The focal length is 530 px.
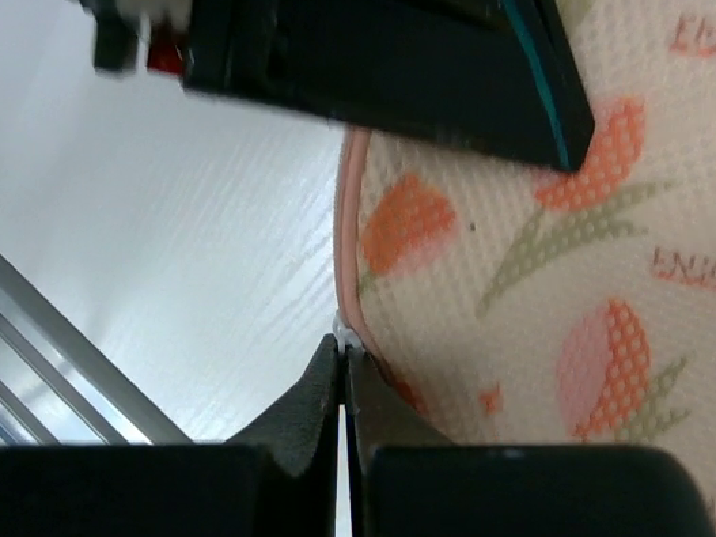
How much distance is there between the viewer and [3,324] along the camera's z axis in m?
0.250

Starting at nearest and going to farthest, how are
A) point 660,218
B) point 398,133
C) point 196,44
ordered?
point 196,44 → point 398,133 → point 660,218

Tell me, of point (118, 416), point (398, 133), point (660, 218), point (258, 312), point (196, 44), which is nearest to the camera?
point (196, 44)

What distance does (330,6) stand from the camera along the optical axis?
84 millimetres

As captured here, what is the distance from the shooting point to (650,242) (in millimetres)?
113

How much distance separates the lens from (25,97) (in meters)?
0.230

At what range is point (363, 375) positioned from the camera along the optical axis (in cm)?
11.2

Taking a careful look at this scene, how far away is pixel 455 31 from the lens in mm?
95

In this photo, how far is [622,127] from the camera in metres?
0.112

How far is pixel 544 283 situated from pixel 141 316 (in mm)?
170

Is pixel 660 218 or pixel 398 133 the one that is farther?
pixel 660 218

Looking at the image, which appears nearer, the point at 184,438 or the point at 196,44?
the point at 196,44

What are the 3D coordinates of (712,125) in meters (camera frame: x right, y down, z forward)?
(0.072, -0.029, 0.108)

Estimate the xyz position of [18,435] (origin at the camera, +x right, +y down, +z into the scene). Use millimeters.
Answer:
(-168, 83, 256)

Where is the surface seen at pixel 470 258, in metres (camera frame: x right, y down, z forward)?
(0.026, -0.002, 0.122)

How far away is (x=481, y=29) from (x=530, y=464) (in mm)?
86

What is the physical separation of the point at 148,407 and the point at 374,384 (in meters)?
0.158

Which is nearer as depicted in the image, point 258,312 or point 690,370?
point 690,370

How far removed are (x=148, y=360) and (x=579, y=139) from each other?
18.9cm

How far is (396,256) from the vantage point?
12.4 centimetres

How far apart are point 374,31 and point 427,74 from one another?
12 millimetres

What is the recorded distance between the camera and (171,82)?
204 mm

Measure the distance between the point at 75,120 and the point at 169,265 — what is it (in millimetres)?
76
